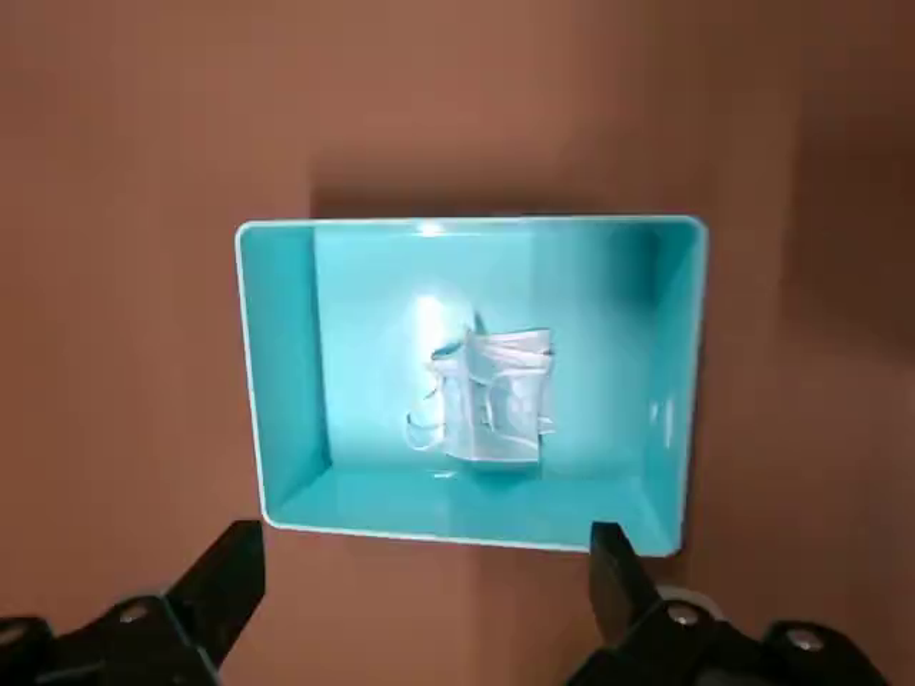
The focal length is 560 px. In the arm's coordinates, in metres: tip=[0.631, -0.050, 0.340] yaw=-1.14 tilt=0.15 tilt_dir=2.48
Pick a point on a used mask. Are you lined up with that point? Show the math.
Used mask: at (486, 399)
Going straight down, the gripper lands at: (508, 335)
Gap right in the image ≈ -0.016 m
Gap up in the image ≈ -0.052 m
Image right, in the arm's axes = (cos(yaw), sin(yaw)) = (cos(-1.14), sin(-1.14)) = (0.418, -0.909)
Image up, in the arm's axes = (-sin(yaw), cos(yaw)) = (0.909, 0.418)
Move = gap right × image right + gap up × image up = -0.016 × (0.418, -0.909) + (-0.052) × (0.909, 0.418) = (-0.054, -0.007) m
Goal = tip + move = (0.631, -0.050) + (-0.054, -0.007) = (0.577, -0.057) m
Length of the move = √((-0.054)² + (-0.007)²) = 0.054 m
Lined up (within 0.02 m)? 0.054 ≥ 0.02, so no
